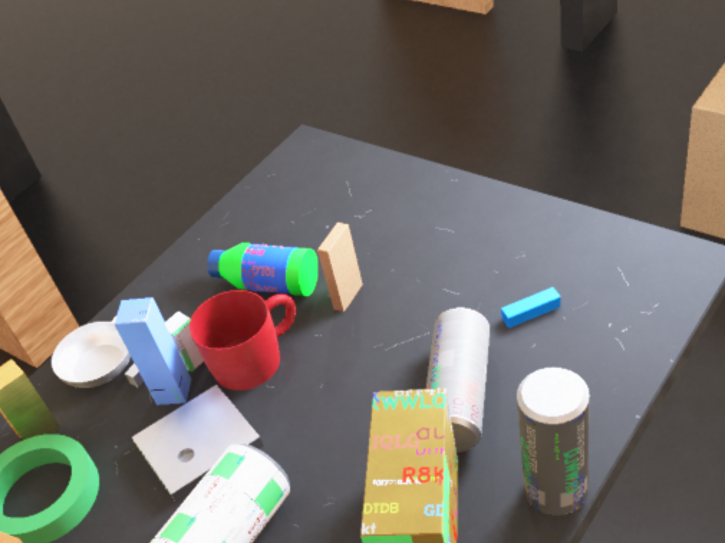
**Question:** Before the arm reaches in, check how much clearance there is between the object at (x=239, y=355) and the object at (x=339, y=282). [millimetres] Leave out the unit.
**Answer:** 40

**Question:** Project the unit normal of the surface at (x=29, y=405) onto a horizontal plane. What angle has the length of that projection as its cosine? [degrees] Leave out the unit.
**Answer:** 0

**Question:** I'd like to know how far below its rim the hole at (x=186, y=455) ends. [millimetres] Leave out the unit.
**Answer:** 7

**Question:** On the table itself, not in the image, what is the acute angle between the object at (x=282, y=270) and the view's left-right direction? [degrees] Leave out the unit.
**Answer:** 18

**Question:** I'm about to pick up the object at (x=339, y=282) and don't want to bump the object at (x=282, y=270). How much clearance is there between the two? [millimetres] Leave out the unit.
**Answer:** 32

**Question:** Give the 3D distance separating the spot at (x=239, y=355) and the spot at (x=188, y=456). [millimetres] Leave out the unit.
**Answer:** 104

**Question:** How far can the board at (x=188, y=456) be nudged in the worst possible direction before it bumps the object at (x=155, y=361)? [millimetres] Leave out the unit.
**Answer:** 14

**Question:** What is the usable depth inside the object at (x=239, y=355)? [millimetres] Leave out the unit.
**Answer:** 62

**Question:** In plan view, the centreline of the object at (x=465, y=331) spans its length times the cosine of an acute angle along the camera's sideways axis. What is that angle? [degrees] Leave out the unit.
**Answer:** 81

